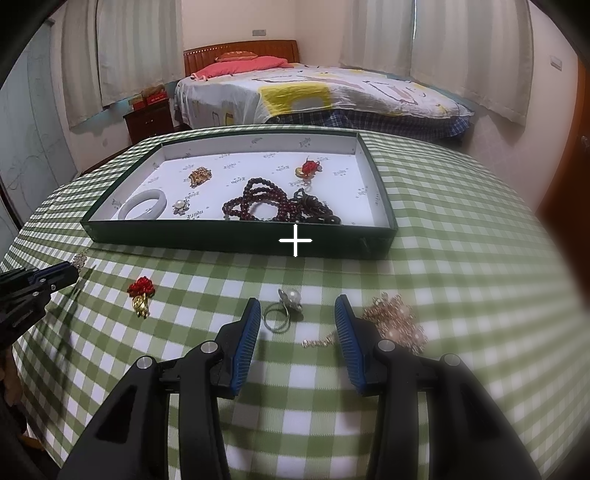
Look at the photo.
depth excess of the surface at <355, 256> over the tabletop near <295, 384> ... 6 cm
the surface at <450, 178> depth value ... 29 cm
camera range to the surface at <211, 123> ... 87 cm
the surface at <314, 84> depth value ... 52 cm
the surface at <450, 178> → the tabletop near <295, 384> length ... 35 cm
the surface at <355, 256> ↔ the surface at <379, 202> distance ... 6 cm
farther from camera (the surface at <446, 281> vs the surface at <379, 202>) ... the surface at <379, 202>
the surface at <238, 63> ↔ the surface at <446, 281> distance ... 232 cm
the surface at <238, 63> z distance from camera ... 154 cm
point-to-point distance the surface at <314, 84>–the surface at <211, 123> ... 58 cm
